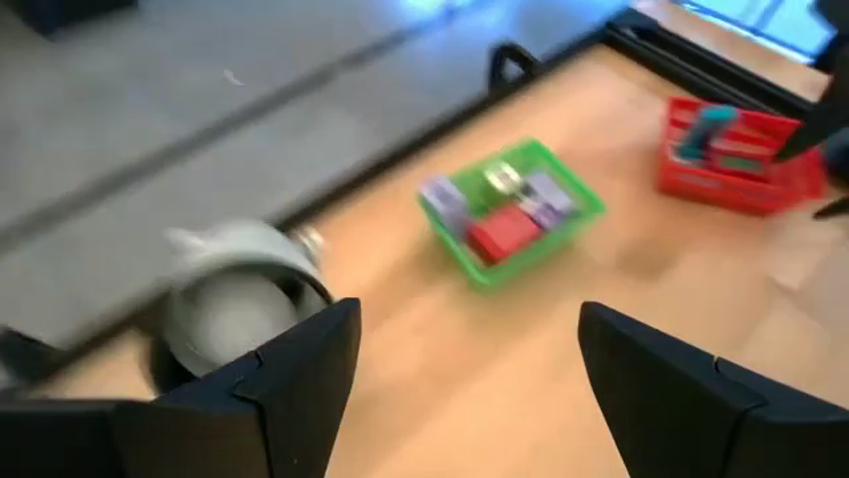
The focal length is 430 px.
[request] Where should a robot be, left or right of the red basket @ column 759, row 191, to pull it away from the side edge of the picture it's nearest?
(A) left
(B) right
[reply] (A) left
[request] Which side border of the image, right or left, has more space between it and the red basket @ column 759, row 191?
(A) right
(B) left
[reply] (B) left
